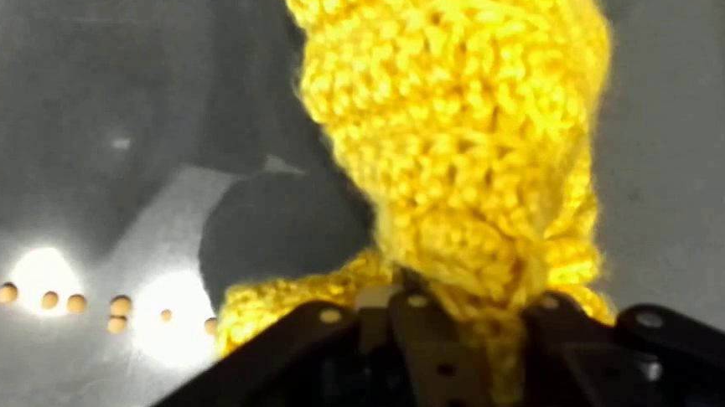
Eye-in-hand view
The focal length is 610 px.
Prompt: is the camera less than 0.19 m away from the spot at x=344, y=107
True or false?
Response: True

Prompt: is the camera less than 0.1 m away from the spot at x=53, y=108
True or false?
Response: False

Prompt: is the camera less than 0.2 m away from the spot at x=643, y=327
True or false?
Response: True

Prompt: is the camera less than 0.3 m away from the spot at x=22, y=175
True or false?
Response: True

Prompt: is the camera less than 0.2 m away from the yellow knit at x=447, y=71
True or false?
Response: True

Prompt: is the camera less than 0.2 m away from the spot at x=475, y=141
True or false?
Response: True

